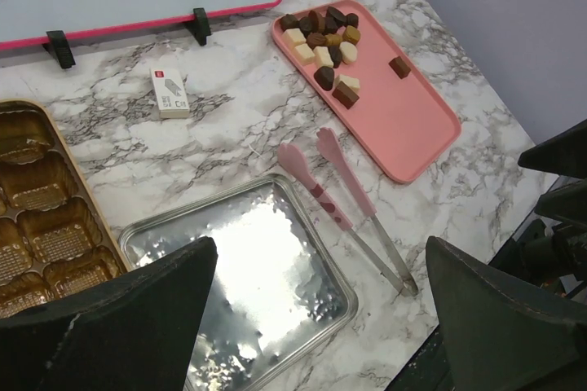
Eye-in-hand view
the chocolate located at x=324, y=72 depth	0.50m
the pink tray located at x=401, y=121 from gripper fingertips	0.45m
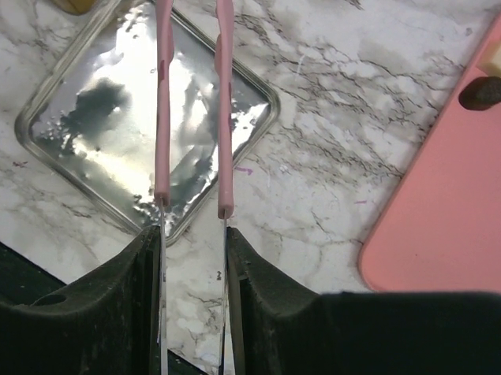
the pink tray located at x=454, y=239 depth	0.33m
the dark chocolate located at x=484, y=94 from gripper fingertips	0.32m
